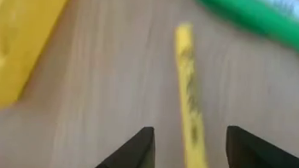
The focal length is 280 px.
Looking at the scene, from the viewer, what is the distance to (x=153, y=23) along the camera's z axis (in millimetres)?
160

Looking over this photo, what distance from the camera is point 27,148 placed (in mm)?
161

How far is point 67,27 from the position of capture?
0.559 ft

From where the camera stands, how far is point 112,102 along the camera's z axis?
0.511 ft

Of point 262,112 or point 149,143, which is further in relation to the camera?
point 262,112

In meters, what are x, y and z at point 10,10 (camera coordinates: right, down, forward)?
(-0.061, -0.032, 0.124)

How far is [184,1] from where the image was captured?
0.158 meters

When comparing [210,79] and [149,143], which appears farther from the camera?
[210,79]

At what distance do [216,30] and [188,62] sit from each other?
25 millimetres

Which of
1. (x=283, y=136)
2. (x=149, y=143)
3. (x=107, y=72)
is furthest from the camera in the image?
(x=107, y=72)

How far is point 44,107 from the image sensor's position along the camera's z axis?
16.4cm

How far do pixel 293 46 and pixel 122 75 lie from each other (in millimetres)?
92

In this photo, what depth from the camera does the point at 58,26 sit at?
17.2cm

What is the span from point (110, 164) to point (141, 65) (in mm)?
89

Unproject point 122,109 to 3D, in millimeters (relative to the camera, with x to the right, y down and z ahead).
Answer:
(-15, 14, 154)

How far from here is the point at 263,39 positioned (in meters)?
0.145

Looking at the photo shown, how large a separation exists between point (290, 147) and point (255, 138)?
56 mm

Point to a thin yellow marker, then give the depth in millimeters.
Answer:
(186, 94), 143 millimeters
